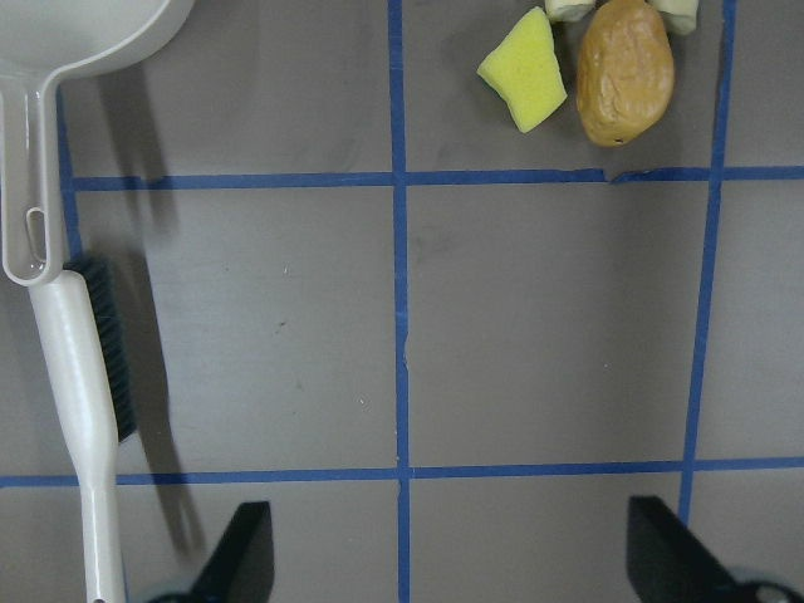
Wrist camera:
How far off is the sponge located at (520,68) from whoever took this picture? I need it in inches. Leave out the unit.
15.2

Give the vertical distance between the gripper's pointing direction and the dustpan handle located at (32,216) in the hand-mounted camera view. I need it in inches.
up by 3.5

how far left-right is the sponge located at (520,68) relative to the hand
I need it in inches.
right by 2.5

